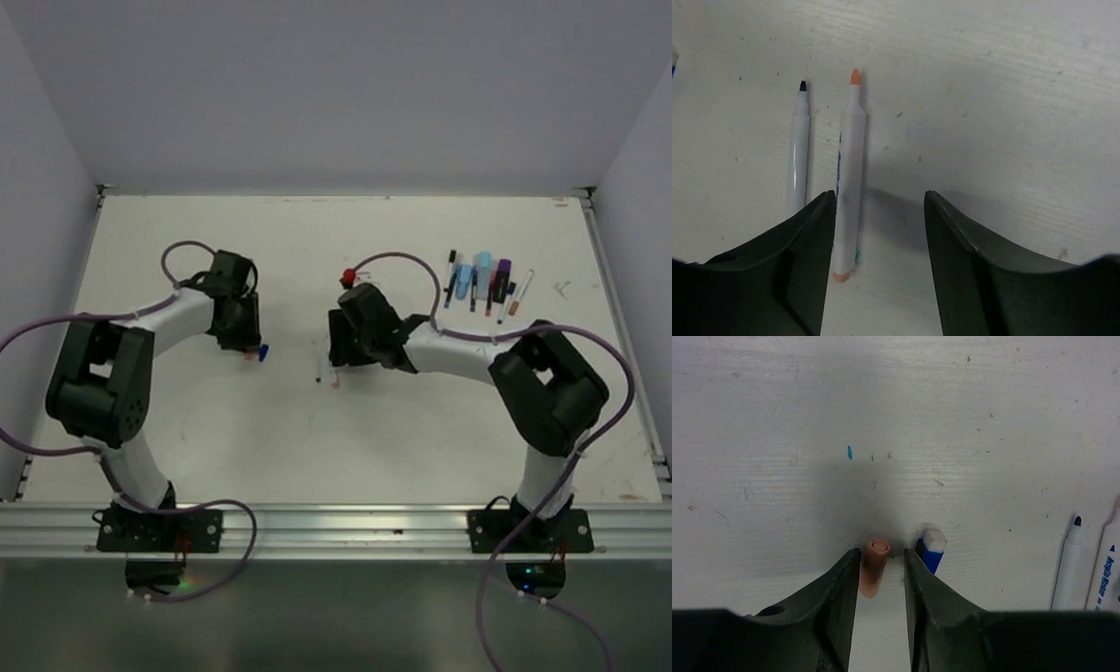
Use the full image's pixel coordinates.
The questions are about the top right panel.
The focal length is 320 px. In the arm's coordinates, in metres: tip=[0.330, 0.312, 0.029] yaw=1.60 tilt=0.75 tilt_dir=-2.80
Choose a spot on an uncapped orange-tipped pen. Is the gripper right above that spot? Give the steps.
Uncapped orange-tipped pen: at (850, 166)
Spot straight below the gripper: (888, 176)
Error right in the picture ≈ -0.020 m
Error up in the picture ≈ 0.005 m
Picture right, in the arm's axes = (cos(yaw), sin(yaw)) = (cos(1.60), sin(1.60)) = (-0.029, 1.000)
Picture up, in the arm's axes = (-sin(yaw), cos(yaw)) = (-1.000, -0.029)
Move = error right × picture right + error up × picture up = -0.020 × (-0.029, 1.000) + 0.005 × (-1.000, -0.029) = (-0.004, -0.020) m
Target = tip + move = (0.330, 0.312) + (-0.004, -0.020) = (0.326, 0.292) m
Distance to move = √((-0.004)² + (-0.020)²) = 0.02040 m
Lined up (within 0.02 m)? 0.02040 ≥ 0.02, so no
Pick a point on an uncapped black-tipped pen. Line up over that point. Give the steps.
Uncapped black-tipped pen: at (800, 150)
Spot straight below the gripper: (888, 176)
Error right in the picture ≈ -0.048 m
Error up in the picture ≈ 0.011 m
Picture right, in the arm's axes = (cos(yaw), sin(yaw)) = (cos(1.60), sin(1.60)) = (-0.029, 1.000)
Picture up, in the arm's axes = (-sin(yaw), cos(yaw)) = (-1.000, -0.029)
Move = error right × picture right + error up × picture up = -0.048 × (-0.029, 1.000) + 0.011 × (-1.000, -0.029) = (-0.010, -0.048) m
Target = tip + move = (0.330, 0.312) + (-0.010, -0.048) = (0.320, 0.264) m
Distance to move = √((-0.010)² + (-0.048)²) = 0.049 m
Lined up before the move (within 0.02 m)? 0.049 ≥ 0.02, so no
